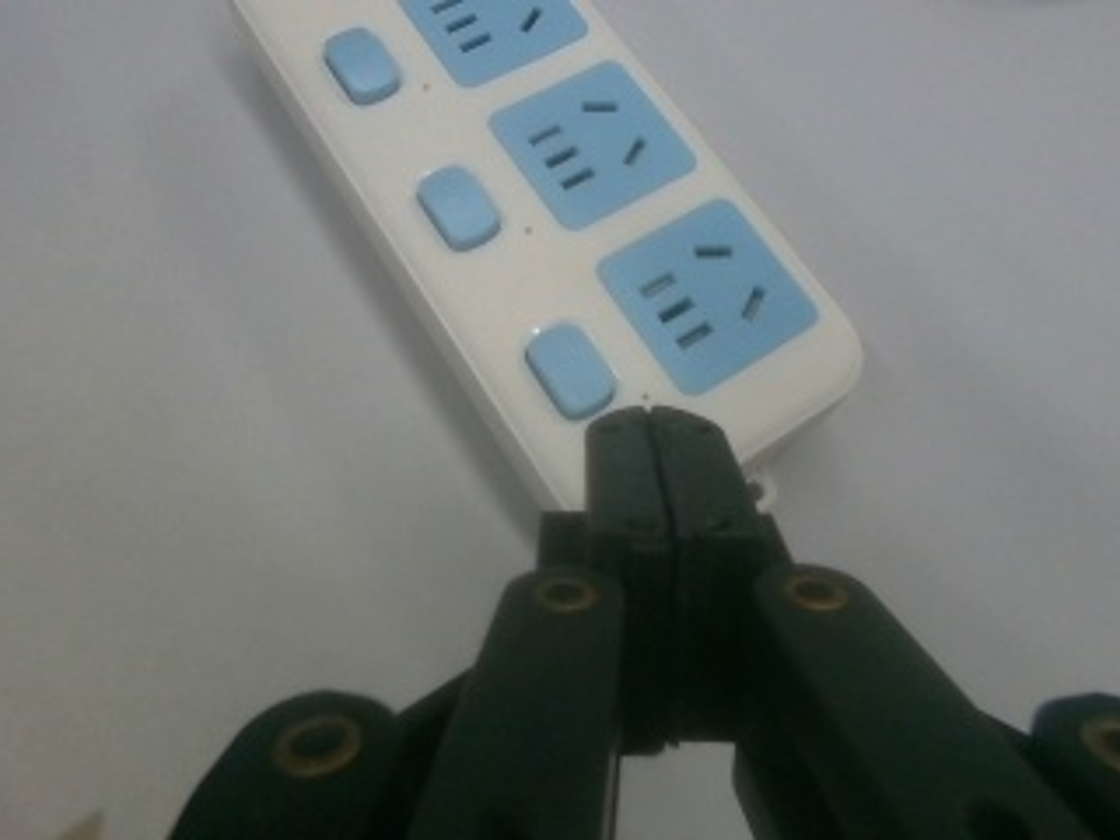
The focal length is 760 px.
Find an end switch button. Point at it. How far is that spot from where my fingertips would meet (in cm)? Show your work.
Where the fingertips would meet: pixel (639, 464), depth ~ 11.2 cm
End switch button: pixel (572, 372), depth ~ 14.7 cm
Ahead = object depth - fingertip depth = 14.7 - 11.2 = 3.5 cm
Right of the fingertips ~ -1.0 cm
Down from the fingertips ~ -1.6 cm
Distance = sqrt(ahead**2 + right**2 + down**2) = sqrt(3.5**2 + (-1.0)**2 + (-1.6)**2) = 4.0 cm
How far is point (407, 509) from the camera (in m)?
0.166
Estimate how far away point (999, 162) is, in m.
0.206
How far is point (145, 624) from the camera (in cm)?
15.5
